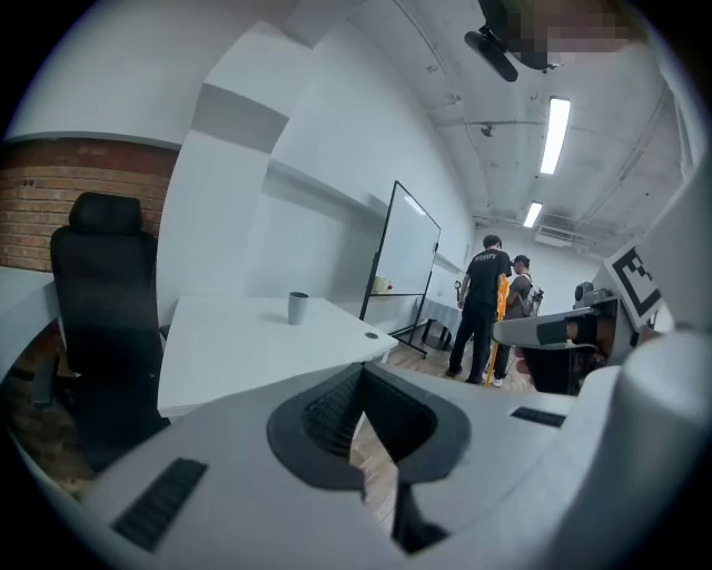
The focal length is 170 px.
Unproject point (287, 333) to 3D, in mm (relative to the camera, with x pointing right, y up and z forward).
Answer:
(-250, -182, 562)

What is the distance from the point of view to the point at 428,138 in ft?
5.25

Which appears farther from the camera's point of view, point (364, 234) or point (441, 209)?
point (441, 209)

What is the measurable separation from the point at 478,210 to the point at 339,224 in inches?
170.77

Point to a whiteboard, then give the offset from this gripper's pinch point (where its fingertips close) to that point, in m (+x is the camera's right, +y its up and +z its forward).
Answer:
(406,257), offset (0.442, 0.282, 1.376)

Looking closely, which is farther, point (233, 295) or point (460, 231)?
point (460, 231)

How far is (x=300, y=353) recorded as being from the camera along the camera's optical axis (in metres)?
0.47

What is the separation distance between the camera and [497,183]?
2400 millimetres

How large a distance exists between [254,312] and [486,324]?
184.1 cm

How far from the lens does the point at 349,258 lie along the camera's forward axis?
56.24 inches

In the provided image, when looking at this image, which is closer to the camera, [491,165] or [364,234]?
[364,234]

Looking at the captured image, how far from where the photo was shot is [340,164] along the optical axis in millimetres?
948

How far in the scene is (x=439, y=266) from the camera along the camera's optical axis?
9.798 feet

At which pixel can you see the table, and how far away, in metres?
(246, 351), 0.405 metres

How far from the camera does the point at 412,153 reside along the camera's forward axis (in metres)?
1.44

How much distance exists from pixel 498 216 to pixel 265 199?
5.19m

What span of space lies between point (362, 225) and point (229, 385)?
1.39 m

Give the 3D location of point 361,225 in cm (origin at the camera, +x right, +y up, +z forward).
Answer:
(3.2, 50.0, 141.6)

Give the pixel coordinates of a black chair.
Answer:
(101, 291)

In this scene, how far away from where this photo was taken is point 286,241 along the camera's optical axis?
1.00 meters
